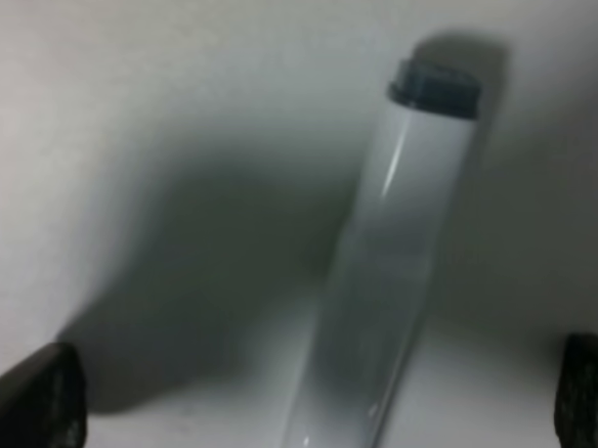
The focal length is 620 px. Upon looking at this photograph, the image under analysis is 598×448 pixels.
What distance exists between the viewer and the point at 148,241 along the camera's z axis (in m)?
0.114

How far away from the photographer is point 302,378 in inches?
4.84

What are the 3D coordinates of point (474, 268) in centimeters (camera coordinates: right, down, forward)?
(3.2, 0.8, 11.4)

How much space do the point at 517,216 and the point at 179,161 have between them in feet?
0.196

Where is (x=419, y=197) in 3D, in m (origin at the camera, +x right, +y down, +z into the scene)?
(0.020, -0.004, 0.105)

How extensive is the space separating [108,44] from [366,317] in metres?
0.064

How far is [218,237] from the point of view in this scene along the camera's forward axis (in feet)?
0.372

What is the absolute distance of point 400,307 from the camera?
0.372 ft

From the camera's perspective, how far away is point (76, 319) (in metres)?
0.121

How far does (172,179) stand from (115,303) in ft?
0.092

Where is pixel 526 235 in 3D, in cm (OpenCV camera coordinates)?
(4.1, 0.2, 11.2)

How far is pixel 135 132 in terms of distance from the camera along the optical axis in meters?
0.106

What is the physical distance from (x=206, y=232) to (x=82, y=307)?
0.029 m

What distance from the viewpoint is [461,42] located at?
0.099 m

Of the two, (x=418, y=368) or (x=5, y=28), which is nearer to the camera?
(x=5, y=28)

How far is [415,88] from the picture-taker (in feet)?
0.322

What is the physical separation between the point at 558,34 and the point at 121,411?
107 millimetres

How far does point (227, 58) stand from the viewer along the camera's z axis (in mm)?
101

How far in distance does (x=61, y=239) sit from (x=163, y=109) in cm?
3.2
